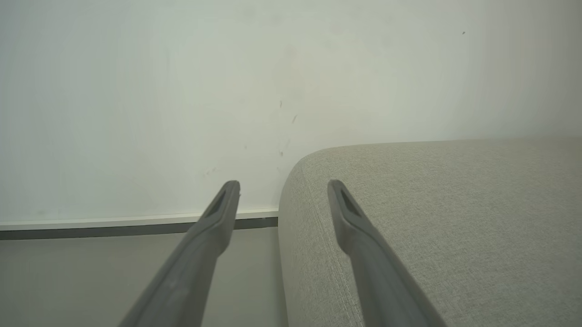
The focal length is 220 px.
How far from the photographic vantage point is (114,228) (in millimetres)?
635

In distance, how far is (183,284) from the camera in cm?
5.9

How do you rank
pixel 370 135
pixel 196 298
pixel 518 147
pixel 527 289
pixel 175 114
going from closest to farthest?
1. pixel 196 298
2. pixel 527 289
3. pixel 518 147
4. pixel 175 114
5. pixel 370 135

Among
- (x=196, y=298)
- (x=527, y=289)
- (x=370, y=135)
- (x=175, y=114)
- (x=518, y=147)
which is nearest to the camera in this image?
(x=196, y=298)

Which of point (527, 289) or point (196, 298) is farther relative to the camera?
point (527, 289)

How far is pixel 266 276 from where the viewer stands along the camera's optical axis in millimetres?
554

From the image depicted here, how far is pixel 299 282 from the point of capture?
266 mm

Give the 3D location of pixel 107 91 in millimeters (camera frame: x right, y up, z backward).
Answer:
(-389, 188, -452)

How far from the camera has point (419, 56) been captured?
0.477 metres

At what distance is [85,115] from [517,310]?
73.9cm

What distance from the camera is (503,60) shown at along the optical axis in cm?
48.7

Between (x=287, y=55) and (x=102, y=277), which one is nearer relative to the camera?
(x=287, y=55)

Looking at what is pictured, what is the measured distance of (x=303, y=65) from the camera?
46.7cm

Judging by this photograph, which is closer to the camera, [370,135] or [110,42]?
[110,42]

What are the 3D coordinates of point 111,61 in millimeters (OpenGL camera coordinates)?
(-361, 240, -424)

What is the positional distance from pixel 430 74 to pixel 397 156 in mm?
293

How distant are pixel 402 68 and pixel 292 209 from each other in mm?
409

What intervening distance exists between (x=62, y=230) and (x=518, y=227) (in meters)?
0.991

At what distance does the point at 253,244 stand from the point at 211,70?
0.462 meters

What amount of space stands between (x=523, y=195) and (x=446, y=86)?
1.240 ft

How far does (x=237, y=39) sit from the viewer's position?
432mm

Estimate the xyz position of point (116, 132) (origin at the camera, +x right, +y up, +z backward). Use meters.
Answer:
(-0.403, 0.110, -0.497)

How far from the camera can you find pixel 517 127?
586mm
